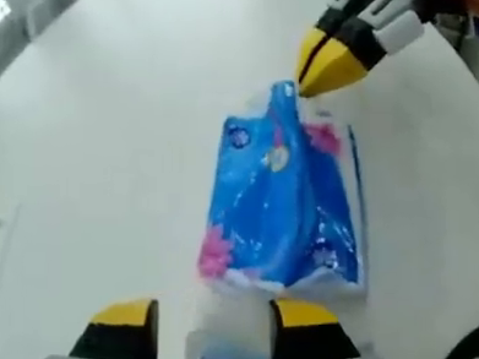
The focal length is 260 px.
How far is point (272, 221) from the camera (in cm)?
13.9
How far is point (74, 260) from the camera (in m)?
0.19
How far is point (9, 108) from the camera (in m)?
0.42
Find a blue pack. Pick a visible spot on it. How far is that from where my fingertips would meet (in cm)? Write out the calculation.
Where the fingertips would meet: at (206, 291), depth ≈ 12.4 cm
Blue pack: at (281, 233), depth ≈ 13.1 cm
Forward = object depth − fingertip depth = 13.1 − 12.4 = 0.7 cm
Right of the fingertips ≈ 3.9 cm
Down from the fingertips ≈ -2.9 cm
Total distance = √(forward² + right² + down²) = √(0.7² + 3.9² + (-2.9)²) = 4.9 cm
